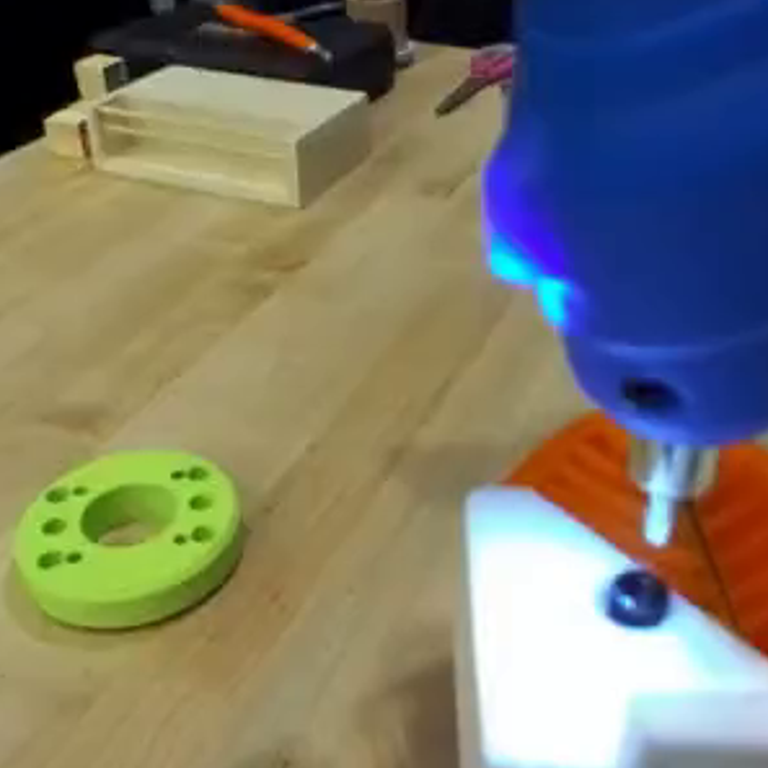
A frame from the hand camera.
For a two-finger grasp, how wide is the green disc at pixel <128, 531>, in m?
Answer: approximately 0.085 m
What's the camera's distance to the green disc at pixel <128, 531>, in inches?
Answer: approximately 15.6 in
